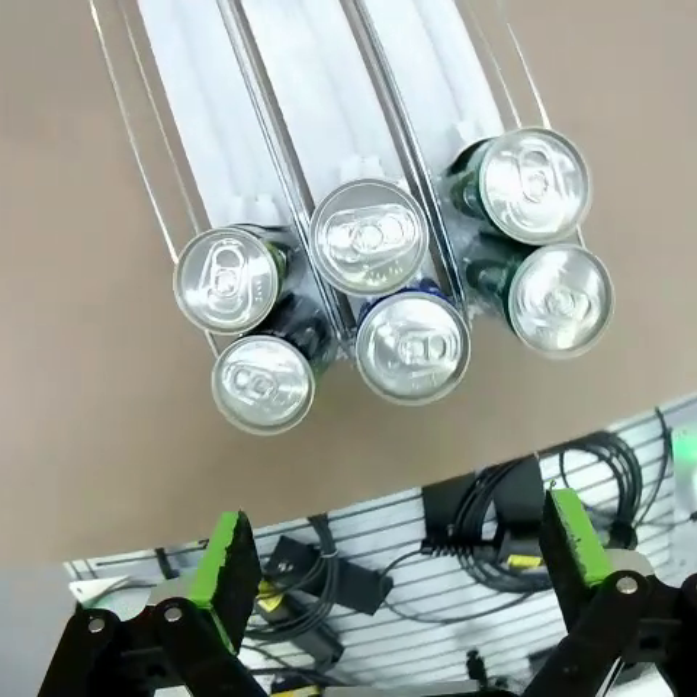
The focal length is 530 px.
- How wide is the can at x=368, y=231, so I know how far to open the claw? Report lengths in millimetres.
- 50 millimetres.
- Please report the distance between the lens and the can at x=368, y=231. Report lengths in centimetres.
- 22.0 centimetres.
